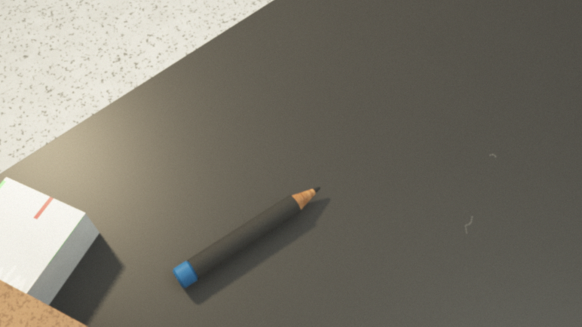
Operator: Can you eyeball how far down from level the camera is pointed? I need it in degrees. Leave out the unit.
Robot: 58
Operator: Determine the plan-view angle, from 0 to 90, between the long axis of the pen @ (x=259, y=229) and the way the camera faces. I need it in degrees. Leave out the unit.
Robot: 52
